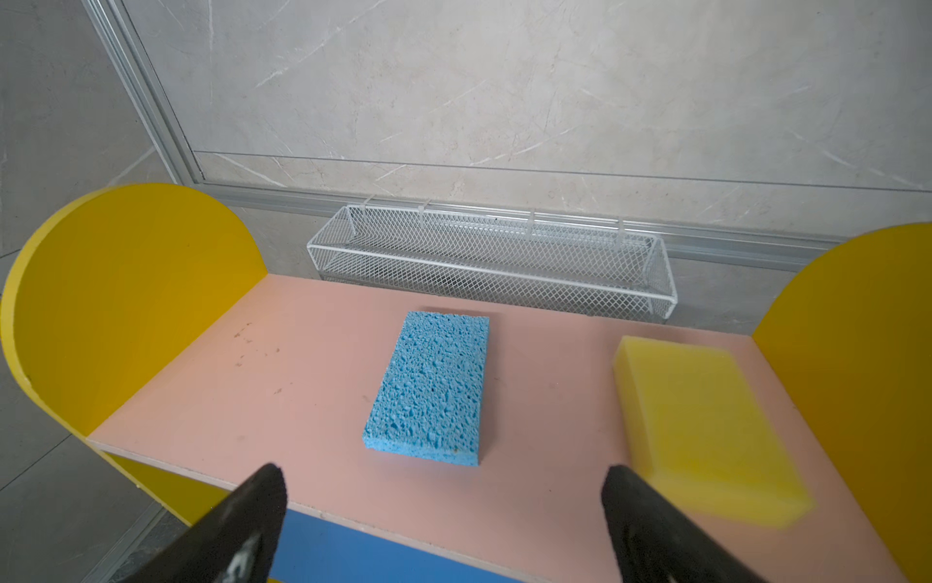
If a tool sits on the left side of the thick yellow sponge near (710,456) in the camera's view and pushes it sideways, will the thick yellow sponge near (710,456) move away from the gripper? yes
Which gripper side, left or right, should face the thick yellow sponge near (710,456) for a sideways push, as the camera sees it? right
